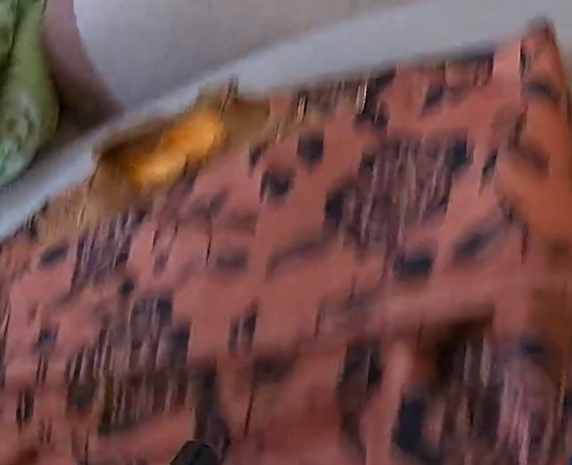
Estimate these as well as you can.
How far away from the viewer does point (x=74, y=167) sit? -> 20.8 inches
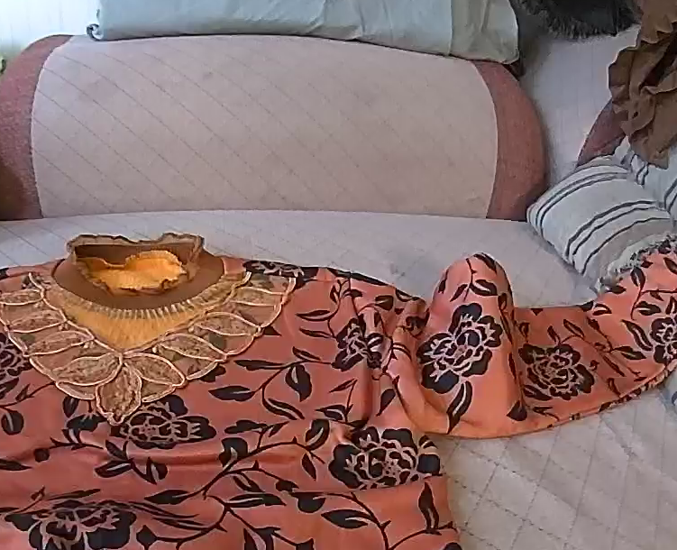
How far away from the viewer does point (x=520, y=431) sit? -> 15.8 inches
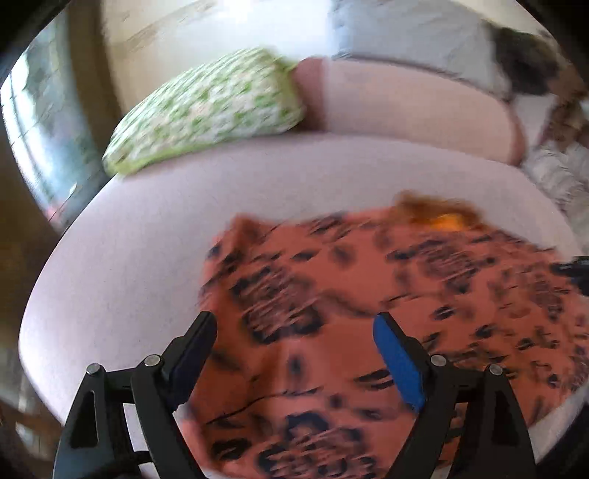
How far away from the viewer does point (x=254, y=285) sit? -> 7.5 inches
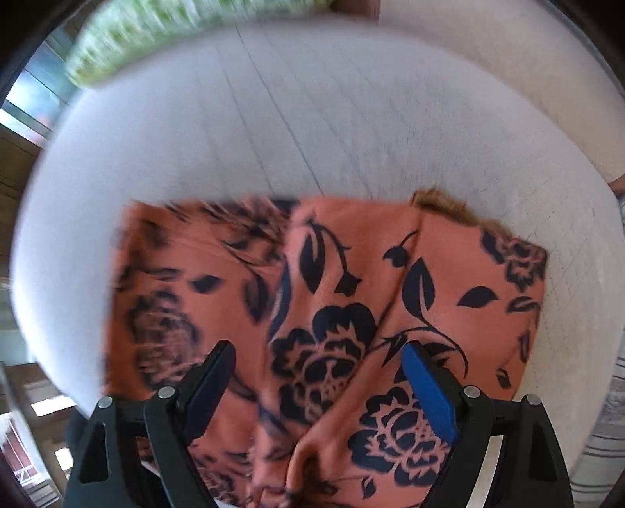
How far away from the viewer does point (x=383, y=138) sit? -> 7.5 inches
